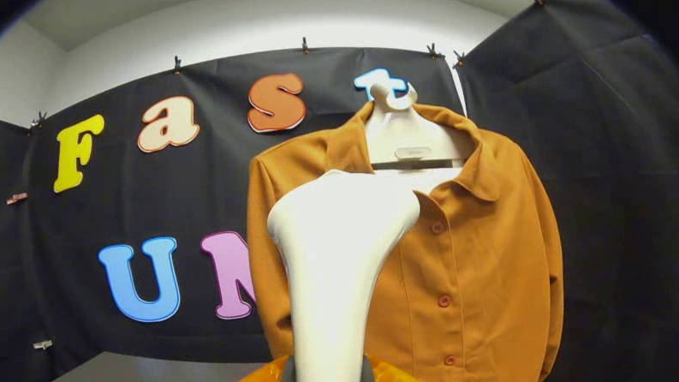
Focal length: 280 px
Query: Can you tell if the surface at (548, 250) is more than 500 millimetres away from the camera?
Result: No.
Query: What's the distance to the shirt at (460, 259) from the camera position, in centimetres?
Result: Around 31.1 centimetres.
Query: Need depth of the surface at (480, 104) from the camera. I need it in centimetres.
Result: Around 114.9 centimetres.
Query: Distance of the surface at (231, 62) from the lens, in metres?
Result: Around 0.954 metres.
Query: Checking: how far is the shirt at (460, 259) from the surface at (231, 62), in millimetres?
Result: Around 1101 millimetres.
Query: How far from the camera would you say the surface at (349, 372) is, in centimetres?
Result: Around 9.6 centimetres.
